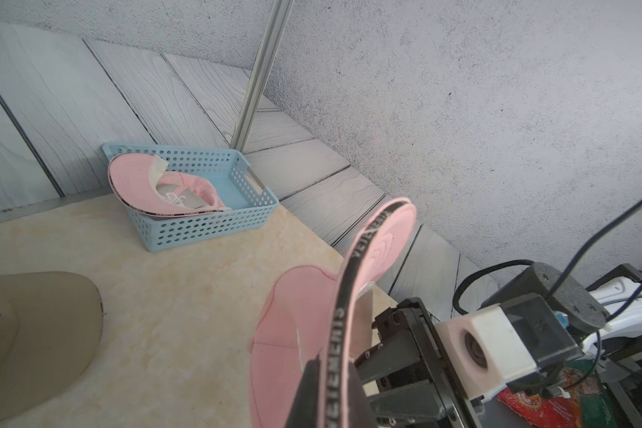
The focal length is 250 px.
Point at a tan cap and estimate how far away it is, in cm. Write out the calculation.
Position in the image: (29, 317)
Opposite edges: (31, 273), (31, 407)
Apparent size = 407 − 273 = 134 px
True size ≈ 16.1 cm
Distance = focal length × true size / apparent size = 250 × 16.1 / 134 = 30.0 cm
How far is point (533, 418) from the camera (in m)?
0.640
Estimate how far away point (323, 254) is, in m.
0.714
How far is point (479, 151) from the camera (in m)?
0.587
